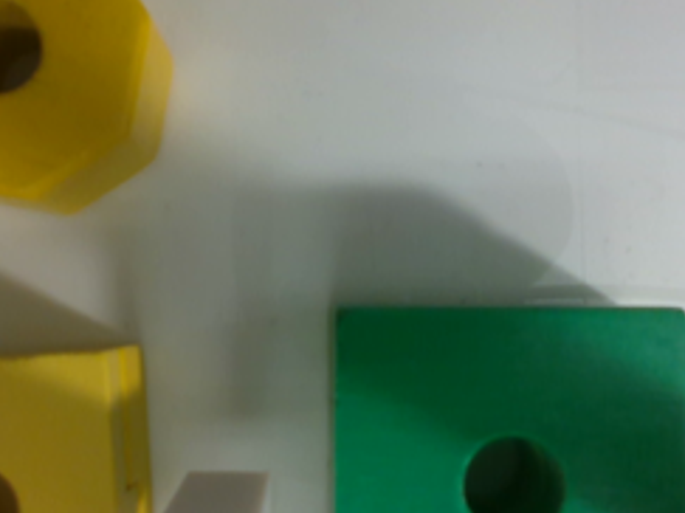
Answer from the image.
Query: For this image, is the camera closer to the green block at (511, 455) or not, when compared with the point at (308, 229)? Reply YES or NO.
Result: YES
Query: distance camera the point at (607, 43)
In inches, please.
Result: About 7.1 inches from the camera.
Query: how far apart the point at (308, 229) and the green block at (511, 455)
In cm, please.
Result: About 13.5 centimetres, straight-line.
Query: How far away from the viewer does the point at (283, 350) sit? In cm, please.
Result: The point at (283, 350) sits about 17.5 centimetres away.
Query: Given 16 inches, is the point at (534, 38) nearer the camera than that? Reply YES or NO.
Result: YES
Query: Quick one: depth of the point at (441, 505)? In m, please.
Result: It's 0.053 metres away.
